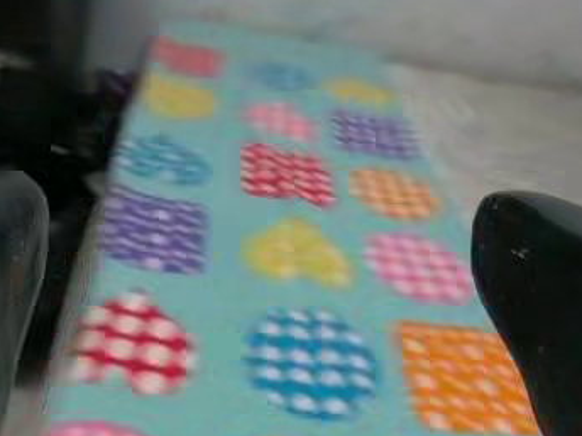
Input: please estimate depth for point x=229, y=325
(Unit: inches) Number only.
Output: 27.2
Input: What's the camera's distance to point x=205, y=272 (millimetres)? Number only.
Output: 749
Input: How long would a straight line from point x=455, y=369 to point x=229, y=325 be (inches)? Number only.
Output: 9.0
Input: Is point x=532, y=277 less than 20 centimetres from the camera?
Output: yes
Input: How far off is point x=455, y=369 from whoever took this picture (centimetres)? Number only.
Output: 71.8
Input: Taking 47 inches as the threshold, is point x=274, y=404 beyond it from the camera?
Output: no
